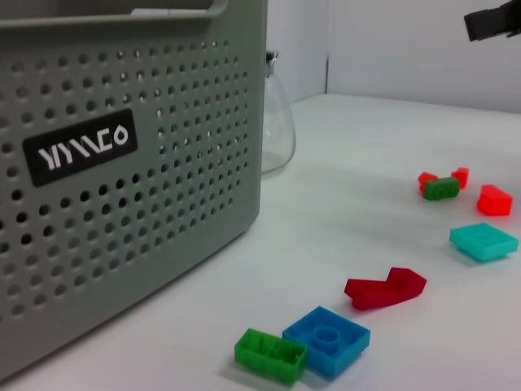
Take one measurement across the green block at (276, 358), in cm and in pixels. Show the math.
Real size ≈ 3.4 cm
Opposite edges: (236, 343), (303, 368)
Size in pixels = √((303 − 236)² + (368 − 343)²) = 72 px
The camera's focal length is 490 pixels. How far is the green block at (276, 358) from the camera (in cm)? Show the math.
Distance from the camera = focal length × real size / size in pixels = 490 × 3.4 / 72 = 23.1 cm
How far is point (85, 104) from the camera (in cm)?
22.3
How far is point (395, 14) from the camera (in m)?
0.838
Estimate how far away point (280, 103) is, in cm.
50.0
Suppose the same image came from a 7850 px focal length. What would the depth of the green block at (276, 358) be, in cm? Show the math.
Distance from the camera = focal length × real size / size in pixels = 7850 × 3.4 / 72 = 370.7 cm
